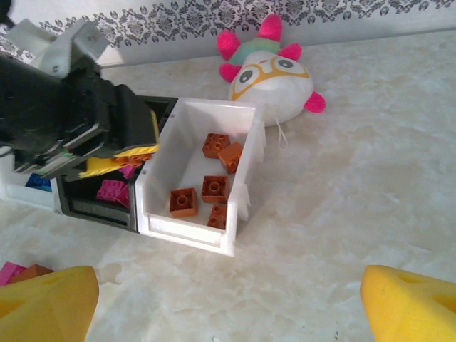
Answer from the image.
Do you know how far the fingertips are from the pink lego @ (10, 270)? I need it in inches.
15 inches
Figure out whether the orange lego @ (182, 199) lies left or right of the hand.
left
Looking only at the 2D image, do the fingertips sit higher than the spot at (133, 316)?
yes
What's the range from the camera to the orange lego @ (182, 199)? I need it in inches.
14 inches
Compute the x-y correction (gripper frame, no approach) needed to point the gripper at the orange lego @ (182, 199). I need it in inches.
left: 2 inches / down: 4 inches
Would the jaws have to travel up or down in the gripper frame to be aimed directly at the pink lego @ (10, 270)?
down
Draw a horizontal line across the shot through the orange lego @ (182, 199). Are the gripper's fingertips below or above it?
below
